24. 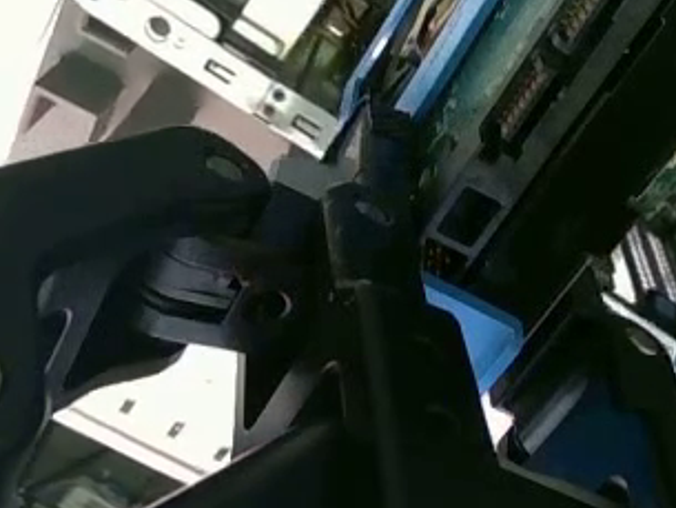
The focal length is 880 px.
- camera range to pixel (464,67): 150 mm
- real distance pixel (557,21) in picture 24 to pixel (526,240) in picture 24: 34 mm
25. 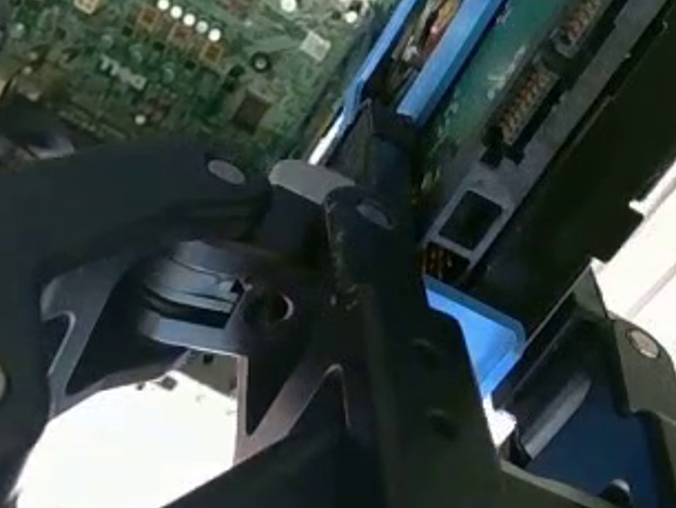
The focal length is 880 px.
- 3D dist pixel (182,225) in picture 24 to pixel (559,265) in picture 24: 60 mm
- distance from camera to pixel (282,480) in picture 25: 80 mm
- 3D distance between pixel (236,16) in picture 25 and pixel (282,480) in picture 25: 405 mm
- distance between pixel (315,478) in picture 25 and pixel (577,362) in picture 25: 61 mm
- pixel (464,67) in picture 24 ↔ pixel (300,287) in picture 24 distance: 54 mm
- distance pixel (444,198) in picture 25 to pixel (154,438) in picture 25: 568 mm
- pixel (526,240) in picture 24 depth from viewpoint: 134 mm
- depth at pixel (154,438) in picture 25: 660 mm
